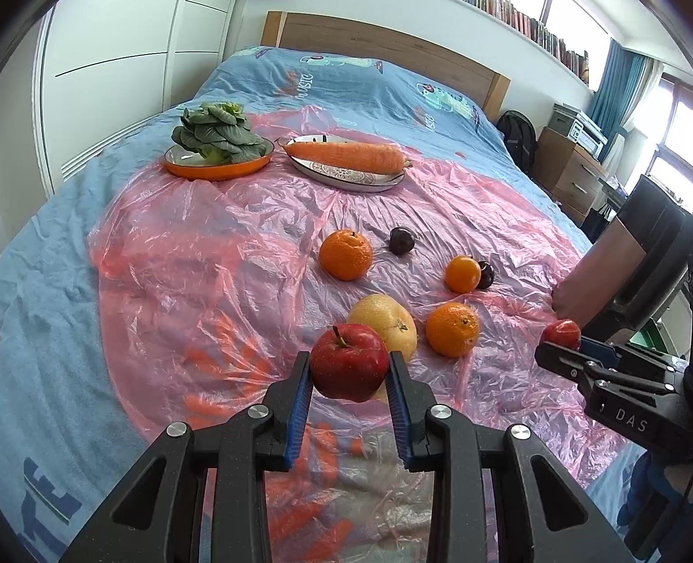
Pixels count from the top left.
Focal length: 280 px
<question>The point at (287, 198) to the carrot at (345, 159), how far?</question>
<answer>About 13.2 centimeters</answer>
<question>the red apple at (349, 361) further than 20 centimeters from cam
Reply YES or NO.</question>
<answer>NO</answer>
<question>the camera and the carrot at (345, 159) more than 23 centimeters apart? Reply YES or NO.</question>
<answer>YES</answer>
<question>Of the point at (349, 66) and the point at (447, 339), which is a longer way from the camera?</question>
<answer>The point at (349, 66)</answer>
<question>How far apart are the red apple at (349, 361) and the pink plastic sheet at (202, 264) in real space, point to point?</question>
<answer>About 14.8 centimeters</answer>
